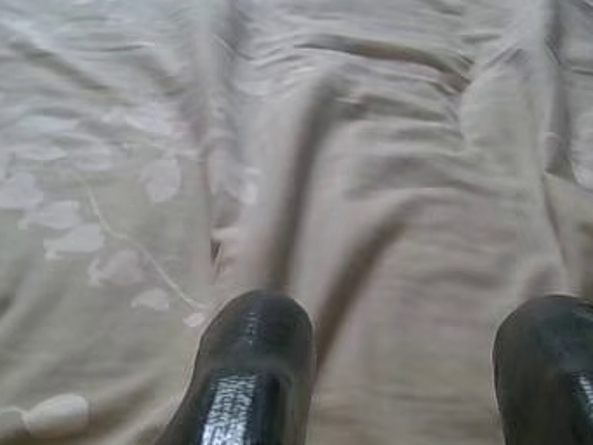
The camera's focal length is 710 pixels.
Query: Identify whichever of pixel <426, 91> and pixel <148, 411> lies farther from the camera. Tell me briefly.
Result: As for pixel <426, 91> and pixel <148, 411>, the farther away is pixel <426, 91>.
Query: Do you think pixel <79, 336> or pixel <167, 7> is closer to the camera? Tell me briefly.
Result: The nearer to the camera, of pixel <79, 336> and pixel <167, 7>, is pixel <79, 336>.
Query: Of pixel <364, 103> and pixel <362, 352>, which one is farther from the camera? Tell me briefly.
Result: Checking pixel <362, 352> against pixel <364, 103>, the farther from the camera turns out to be pixel <364, 103>.
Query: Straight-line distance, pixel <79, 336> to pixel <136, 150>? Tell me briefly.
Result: Measured point to point, pixel <79, 336> and pixel <136, 150> are 4.7in apart.
